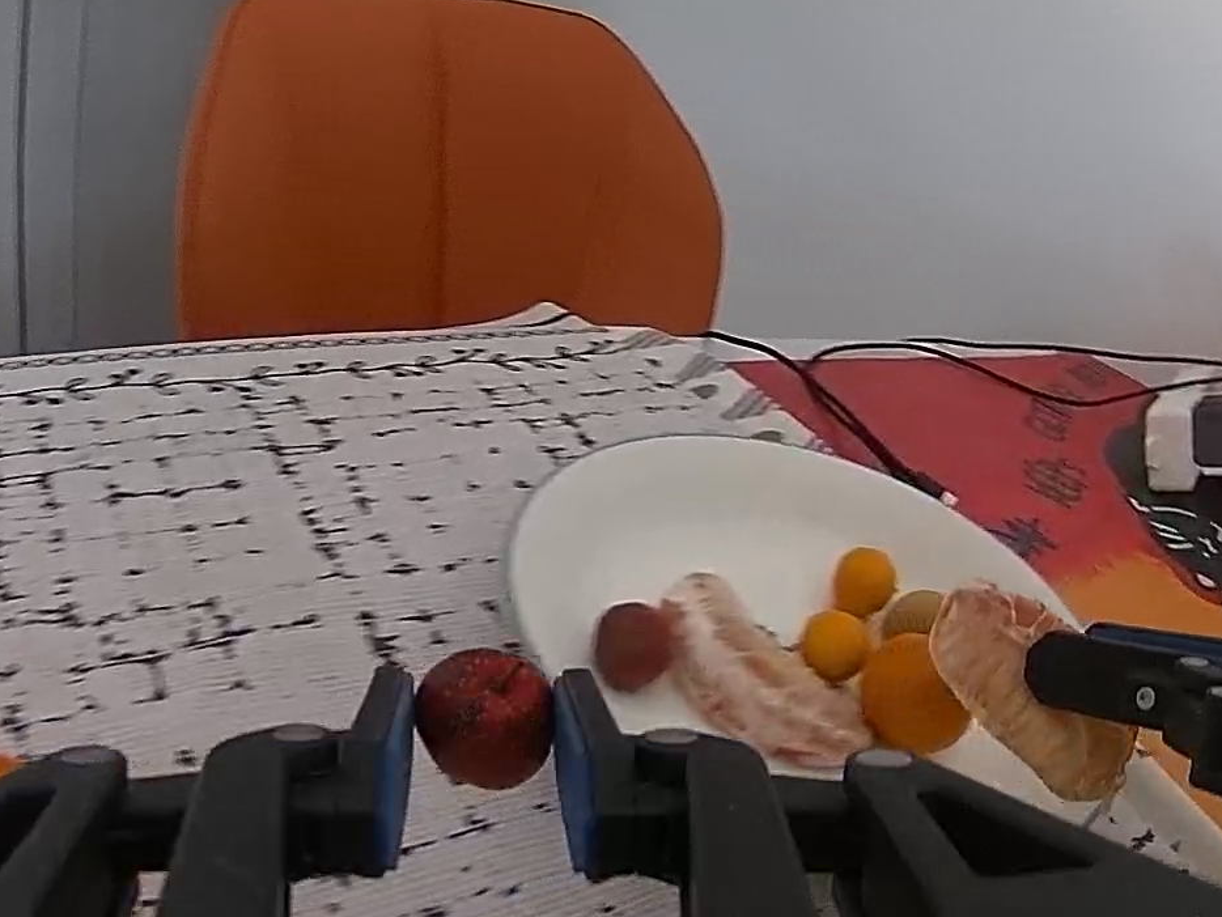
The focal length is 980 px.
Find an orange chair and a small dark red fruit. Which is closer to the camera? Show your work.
Orange chair: pixel (448, 178), depth: about 76.3 cm
Small dark red fruit: pixel (487, 717), depth: about 13.5 cm
Compare the depths: 13.5 < 76.3
Closer to the camera: small dark red fruit
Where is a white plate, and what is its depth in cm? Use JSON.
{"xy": [709, 505], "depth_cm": 35.2}
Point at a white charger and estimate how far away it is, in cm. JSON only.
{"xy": [1206, 433], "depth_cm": 49.5}
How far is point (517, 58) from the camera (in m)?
0.762
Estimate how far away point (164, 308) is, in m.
1.626
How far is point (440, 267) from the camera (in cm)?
77.6
